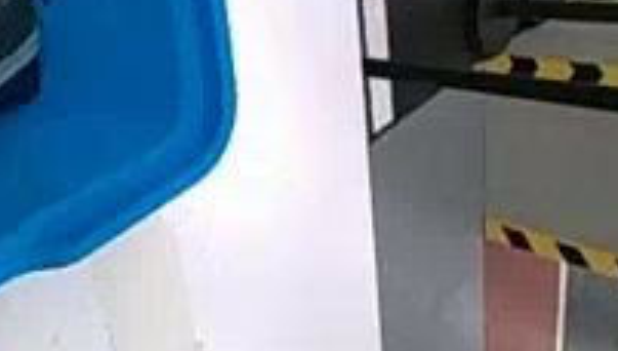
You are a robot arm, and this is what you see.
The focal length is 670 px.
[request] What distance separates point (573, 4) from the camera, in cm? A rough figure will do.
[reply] Looks like 216 centimeters.
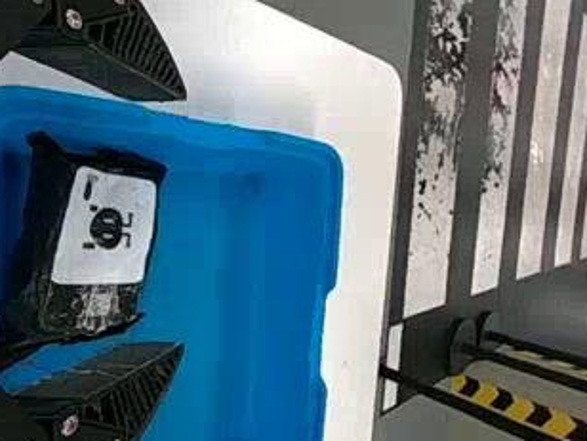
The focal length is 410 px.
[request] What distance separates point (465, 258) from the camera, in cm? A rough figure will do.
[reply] Looks like 232 centimeters.
